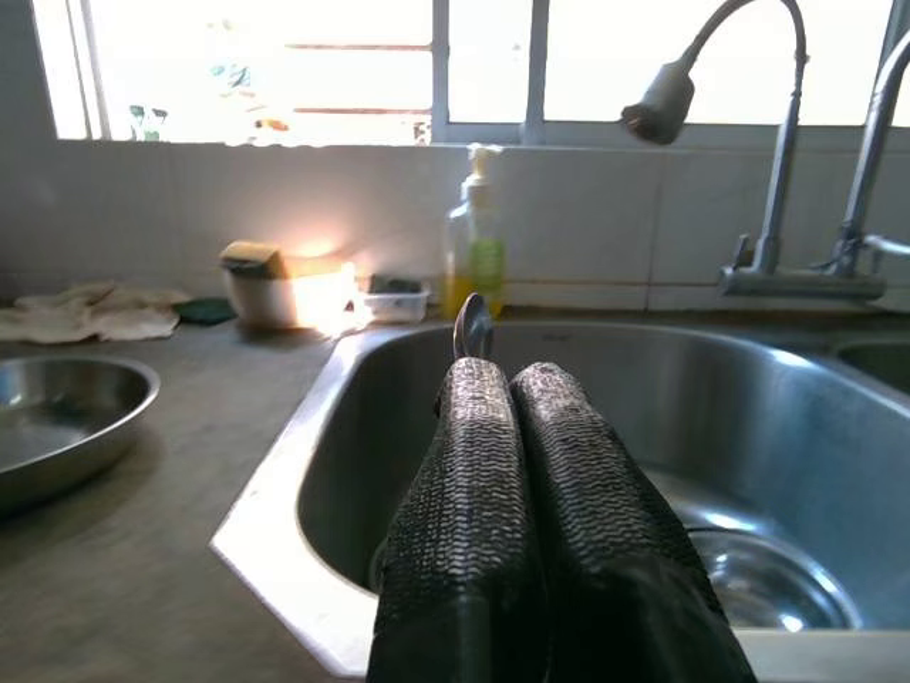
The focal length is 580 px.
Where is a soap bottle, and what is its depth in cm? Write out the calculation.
Location: (475, 249)
Opposite edges: (447, 230), (498, 232)
Size in pixels = sqrt((498 - 447)^2 + (232 - 230)^2) = 51 px
Physical size: about 5.5 cm
Distance from the camera = focal length * physical size / size in pixels = 580 * 5.5 / 51 = 62.5 cm
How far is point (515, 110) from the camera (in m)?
0.718
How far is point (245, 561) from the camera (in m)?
0.246
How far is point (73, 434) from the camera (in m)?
0.355
